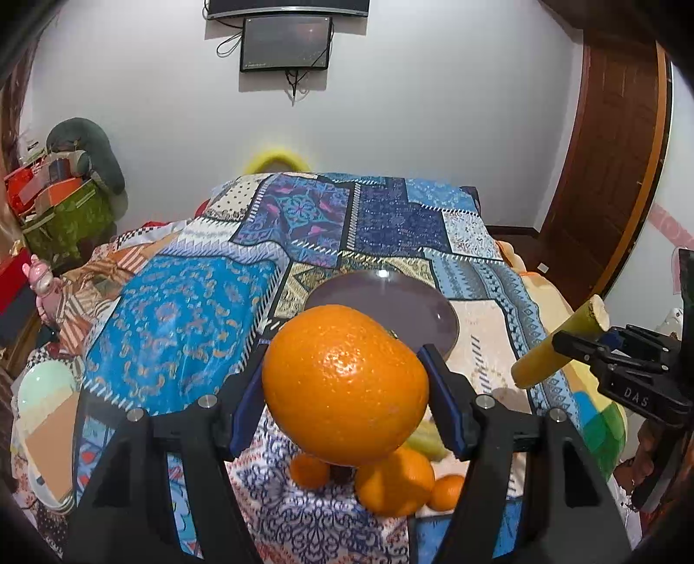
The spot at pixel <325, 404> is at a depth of 7.4 cm.
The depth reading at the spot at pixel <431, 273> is 44.6 cm.
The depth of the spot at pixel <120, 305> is 25.1 cm.
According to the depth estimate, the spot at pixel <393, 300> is 36.3 cm from the camera.
